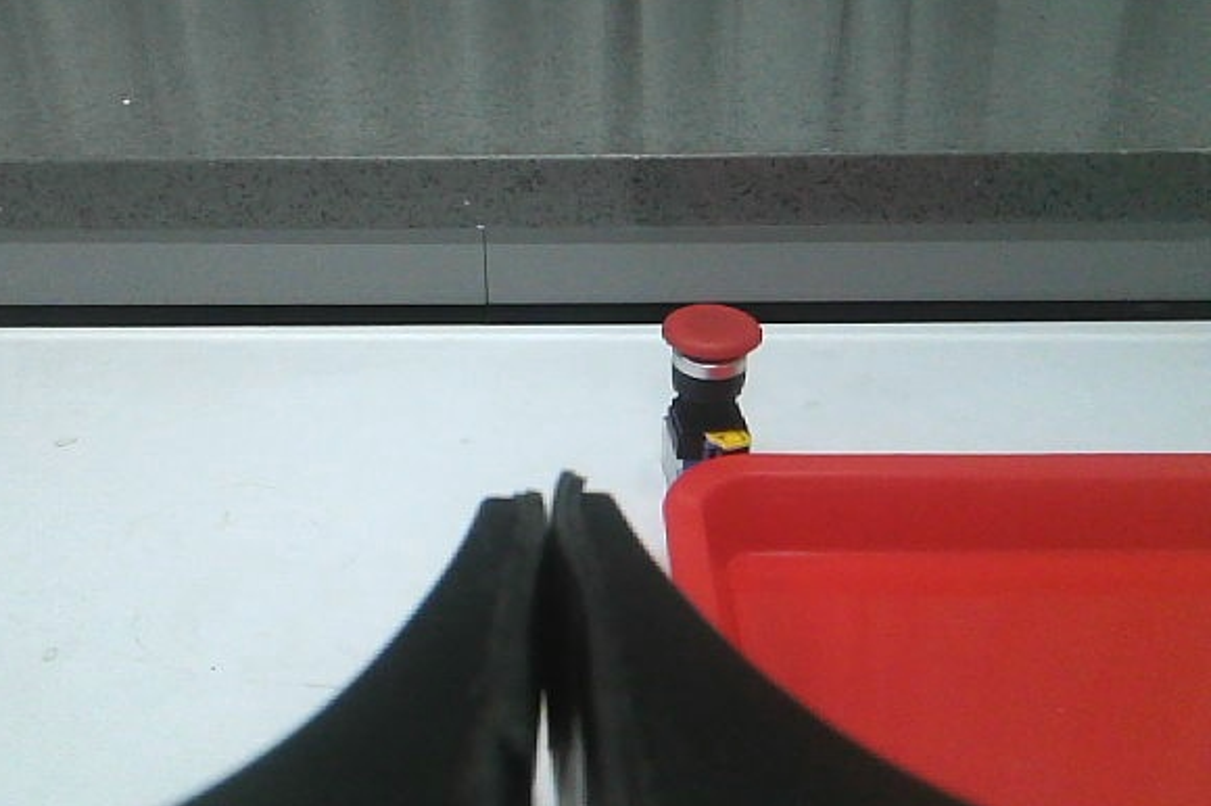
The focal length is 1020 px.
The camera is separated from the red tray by 36 centimetres.
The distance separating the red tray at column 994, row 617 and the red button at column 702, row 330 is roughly 14 centimetres.
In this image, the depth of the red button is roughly 39 centimetres.
